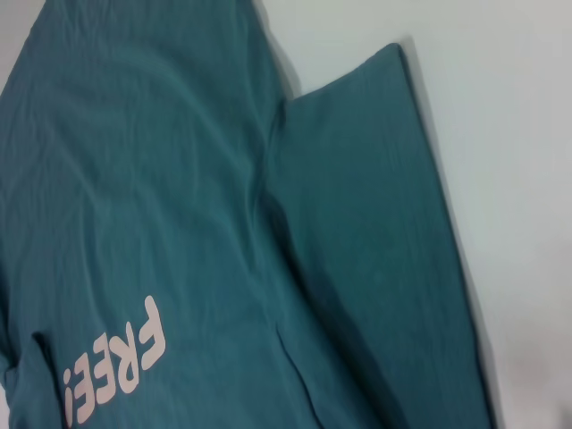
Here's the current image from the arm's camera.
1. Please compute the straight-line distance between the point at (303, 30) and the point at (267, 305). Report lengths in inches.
About 6.3 in
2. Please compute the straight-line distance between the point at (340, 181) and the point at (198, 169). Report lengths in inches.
About 5.2 in
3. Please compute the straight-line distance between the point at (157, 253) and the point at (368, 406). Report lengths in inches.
About 8.4 in
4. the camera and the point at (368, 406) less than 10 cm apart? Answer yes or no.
No
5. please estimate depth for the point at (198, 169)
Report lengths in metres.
About 0.372 m
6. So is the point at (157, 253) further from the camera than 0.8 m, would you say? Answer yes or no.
No
